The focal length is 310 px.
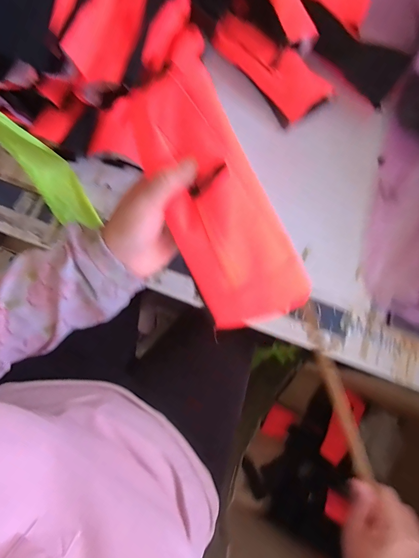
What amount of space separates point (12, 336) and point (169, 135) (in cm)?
22.8

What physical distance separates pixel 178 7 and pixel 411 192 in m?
0.464

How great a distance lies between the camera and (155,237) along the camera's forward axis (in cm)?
28.5

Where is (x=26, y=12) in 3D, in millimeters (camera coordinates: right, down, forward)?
(-220, -320, 377)

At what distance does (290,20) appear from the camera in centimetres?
46.8

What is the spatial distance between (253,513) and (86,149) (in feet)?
3.853

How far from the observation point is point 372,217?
49.2 centimetres

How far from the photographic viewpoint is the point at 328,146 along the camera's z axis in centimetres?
52.1

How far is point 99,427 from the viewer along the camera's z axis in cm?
33.0

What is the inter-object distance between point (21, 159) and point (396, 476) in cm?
123.1

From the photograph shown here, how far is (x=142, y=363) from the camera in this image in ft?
1.684

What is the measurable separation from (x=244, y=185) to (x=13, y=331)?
24.2 centimetres

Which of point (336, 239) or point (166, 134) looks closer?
point (166, 134)

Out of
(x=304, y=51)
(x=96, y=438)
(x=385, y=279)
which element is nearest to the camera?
(x=96, y=438)

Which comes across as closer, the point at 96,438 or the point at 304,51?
the point at 96,438

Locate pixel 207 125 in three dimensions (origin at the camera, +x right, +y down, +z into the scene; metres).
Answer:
(-0.002, -0.121, 0.248)

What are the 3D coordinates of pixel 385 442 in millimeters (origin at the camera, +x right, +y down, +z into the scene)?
(577, 535, 1032)

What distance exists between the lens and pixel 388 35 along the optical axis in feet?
1.813

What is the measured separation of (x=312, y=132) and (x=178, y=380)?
45.4cm

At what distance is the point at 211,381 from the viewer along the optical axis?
47.4cm

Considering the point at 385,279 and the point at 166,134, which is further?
the point at 385,279

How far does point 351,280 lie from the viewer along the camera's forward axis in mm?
467

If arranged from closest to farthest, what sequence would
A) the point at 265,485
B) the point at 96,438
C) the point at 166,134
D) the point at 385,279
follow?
the point at 166,134, the point at 96,438, the point at 385,279, the point at 265,485
